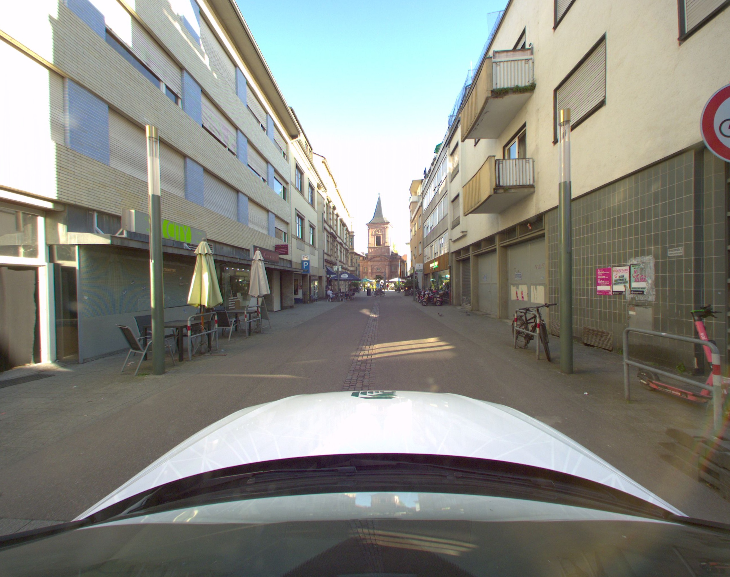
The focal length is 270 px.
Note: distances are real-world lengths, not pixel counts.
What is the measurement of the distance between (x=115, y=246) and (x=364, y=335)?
6.51 metres

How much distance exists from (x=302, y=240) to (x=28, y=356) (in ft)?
59.2

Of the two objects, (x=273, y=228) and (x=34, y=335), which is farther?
(x=273, y=228)

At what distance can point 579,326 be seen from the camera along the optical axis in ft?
22.9

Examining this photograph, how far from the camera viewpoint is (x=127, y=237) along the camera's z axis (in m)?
6.11

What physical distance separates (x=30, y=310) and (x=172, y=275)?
3.09m

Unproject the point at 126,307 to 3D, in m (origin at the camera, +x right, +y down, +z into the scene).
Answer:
(-6.01, 0.51, 6.73)

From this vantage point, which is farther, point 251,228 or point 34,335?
point 251,228

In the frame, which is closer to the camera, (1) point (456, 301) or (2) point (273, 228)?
(2) point (273, 228)

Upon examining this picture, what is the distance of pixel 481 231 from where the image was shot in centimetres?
1345

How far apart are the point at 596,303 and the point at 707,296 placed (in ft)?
6.90

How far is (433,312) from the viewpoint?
15727mm

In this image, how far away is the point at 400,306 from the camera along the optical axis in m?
19.9

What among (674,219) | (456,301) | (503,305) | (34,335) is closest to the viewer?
(674,219)

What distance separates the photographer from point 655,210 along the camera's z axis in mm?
4983

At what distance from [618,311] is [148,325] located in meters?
10.1

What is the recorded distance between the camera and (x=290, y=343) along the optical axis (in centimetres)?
751

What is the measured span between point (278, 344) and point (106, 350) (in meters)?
3.70

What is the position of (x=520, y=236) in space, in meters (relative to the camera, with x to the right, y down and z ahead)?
(5.48, -1.79, 9.93)

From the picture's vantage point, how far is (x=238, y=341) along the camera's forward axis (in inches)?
305

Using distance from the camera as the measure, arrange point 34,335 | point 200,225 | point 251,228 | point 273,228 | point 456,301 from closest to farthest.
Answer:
point 34,335, point 200,225, point 251,228, point 273,228, point 456,301

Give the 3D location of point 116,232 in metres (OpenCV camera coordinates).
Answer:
(-6.14, -1.30, 6.60)

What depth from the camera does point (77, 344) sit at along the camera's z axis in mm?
5733
